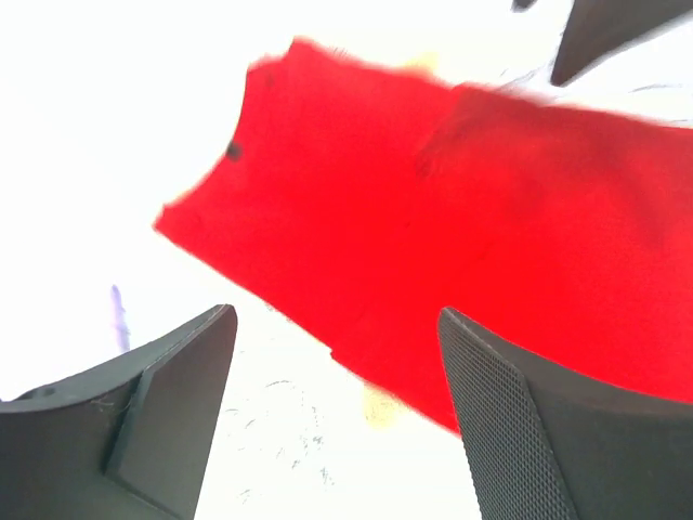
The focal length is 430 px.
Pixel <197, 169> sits 43.0 centimeters from the camera.
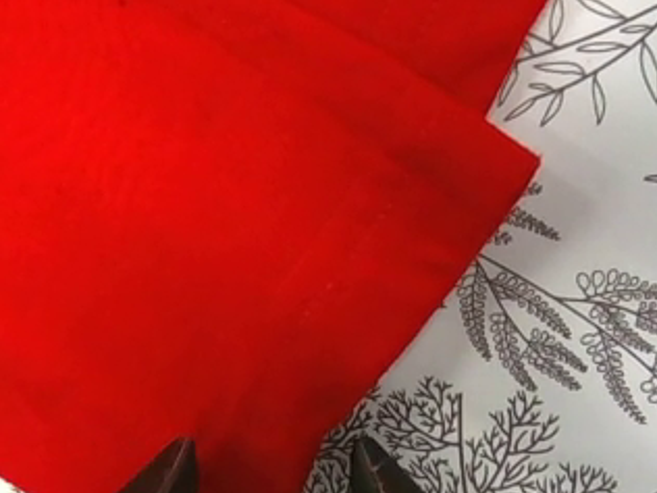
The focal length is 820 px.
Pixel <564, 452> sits 14.2 centimeters from the camera.
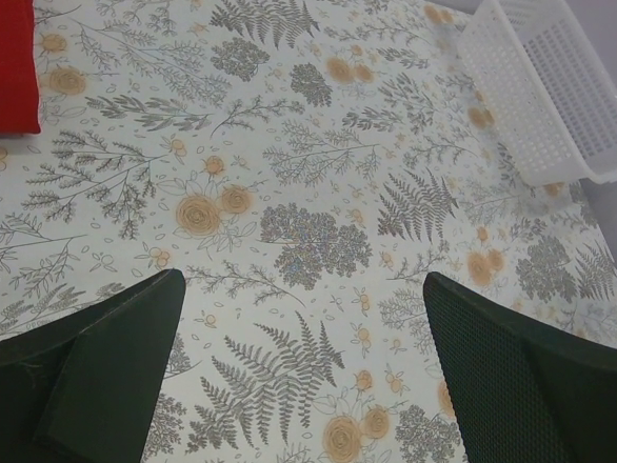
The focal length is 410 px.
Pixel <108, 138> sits 35.2 centimeters from the camera.
